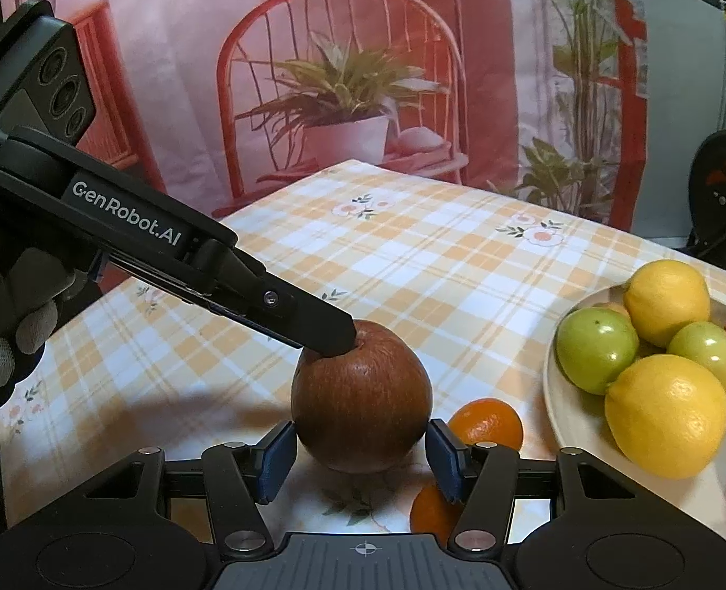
Prompt: How far back from the lens is the surface at (611, 411)? In centimeters, please.
Response: 14.5

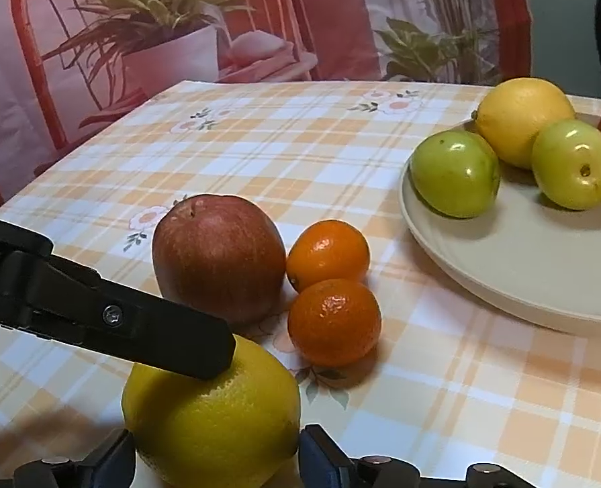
Prompt: How far back from the lens is the surface at (168, 68)? In centimeters, please.
Response: 67.7

